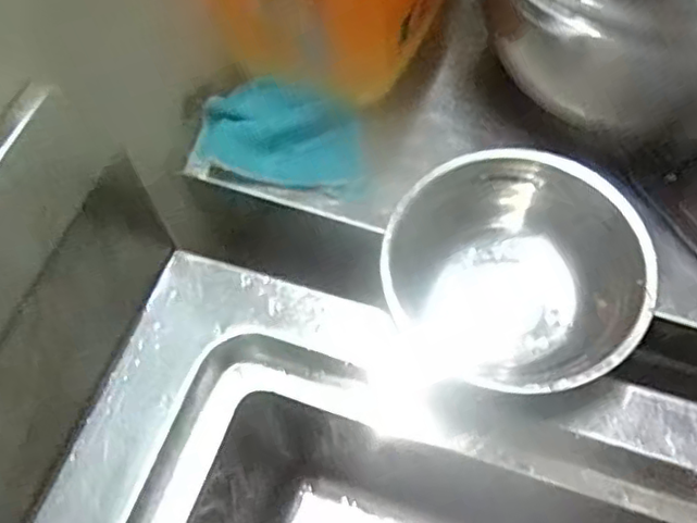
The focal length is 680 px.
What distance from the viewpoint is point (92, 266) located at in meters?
0.374

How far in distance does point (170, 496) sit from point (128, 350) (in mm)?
93

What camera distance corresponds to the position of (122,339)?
1.414 ft

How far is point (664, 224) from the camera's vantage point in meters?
0.448

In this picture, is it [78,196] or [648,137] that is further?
[648,137]

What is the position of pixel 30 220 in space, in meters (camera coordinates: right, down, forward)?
(-0.151, -0.020, 0.326)

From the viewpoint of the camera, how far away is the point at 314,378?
0.425 meters

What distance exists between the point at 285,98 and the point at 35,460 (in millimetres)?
283

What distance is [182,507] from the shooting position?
0.400 meters

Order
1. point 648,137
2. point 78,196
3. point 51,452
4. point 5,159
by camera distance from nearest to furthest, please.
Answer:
point 5,159, point 78,196, point 51,452, point 648,137

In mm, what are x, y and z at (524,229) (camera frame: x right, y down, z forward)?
(107, -19, 414)

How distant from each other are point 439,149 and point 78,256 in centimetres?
25.9

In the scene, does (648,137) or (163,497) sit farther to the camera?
(648,137)

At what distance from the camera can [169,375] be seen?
1.384ft

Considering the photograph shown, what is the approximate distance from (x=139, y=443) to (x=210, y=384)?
0.052 meters

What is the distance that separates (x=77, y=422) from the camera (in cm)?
40.7

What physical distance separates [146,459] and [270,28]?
0.936ft

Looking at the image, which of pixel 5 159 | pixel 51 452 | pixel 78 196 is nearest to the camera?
pixel 5 159

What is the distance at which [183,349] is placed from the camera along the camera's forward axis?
0.429 meters

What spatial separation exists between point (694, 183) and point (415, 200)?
18.8cm

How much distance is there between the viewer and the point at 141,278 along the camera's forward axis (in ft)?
1.415

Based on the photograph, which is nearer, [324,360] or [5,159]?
[5,159]

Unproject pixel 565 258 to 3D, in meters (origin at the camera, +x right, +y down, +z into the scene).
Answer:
(0.130, -0.002, 0.407)
